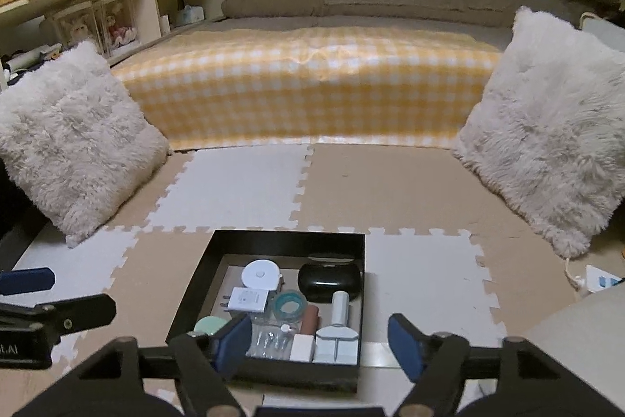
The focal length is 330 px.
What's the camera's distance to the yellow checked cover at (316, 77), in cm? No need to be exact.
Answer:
59cm
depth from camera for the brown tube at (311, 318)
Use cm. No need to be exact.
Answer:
37cm
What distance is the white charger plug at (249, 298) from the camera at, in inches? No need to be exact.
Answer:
15in
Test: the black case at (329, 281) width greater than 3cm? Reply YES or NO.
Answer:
YES
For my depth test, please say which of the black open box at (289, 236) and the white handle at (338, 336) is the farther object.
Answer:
The black open box
